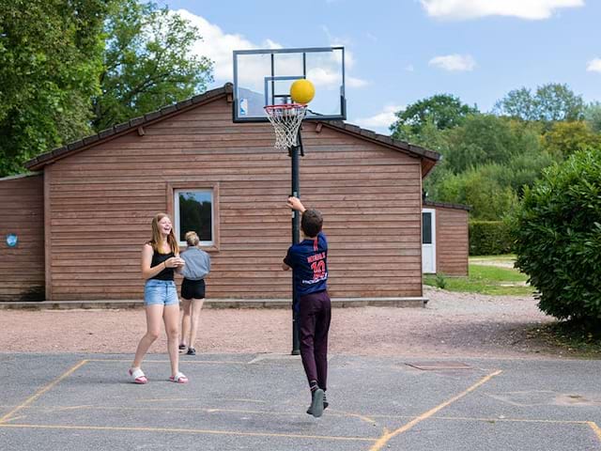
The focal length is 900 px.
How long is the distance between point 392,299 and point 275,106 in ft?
24.7

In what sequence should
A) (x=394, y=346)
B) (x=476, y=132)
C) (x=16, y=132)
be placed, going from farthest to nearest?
(x=476, y=132) > (x=16, y=132) > (x=394, y=346)

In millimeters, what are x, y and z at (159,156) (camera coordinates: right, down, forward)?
(-3048, -1489, 19375)

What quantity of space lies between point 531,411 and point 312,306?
2224 mm

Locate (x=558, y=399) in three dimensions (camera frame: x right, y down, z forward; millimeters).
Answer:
(2493, 1685, 8688)

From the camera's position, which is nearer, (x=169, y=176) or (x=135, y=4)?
(x=169, y=176)

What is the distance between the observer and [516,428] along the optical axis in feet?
24.3

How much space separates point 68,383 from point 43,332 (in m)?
5.60

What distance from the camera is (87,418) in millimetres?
7879

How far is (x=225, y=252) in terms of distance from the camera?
19297mm

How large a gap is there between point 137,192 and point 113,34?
39.8 metres

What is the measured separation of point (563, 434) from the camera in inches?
284

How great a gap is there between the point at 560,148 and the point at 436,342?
68121 mm

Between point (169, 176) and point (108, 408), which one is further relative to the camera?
point (169, 176)

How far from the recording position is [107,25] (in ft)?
182

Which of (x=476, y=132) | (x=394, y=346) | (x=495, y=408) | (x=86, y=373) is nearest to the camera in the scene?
(x=495, y=408)

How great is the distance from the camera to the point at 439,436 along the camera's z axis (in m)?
7.16

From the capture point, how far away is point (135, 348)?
1277 cm

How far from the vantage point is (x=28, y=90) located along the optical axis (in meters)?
24.1

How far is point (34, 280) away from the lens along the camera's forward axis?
19875 mm

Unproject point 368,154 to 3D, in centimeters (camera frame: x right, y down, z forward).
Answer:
(145, -151, 1916)

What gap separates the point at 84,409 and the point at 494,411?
3765mm

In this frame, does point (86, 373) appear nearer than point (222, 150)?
Yes
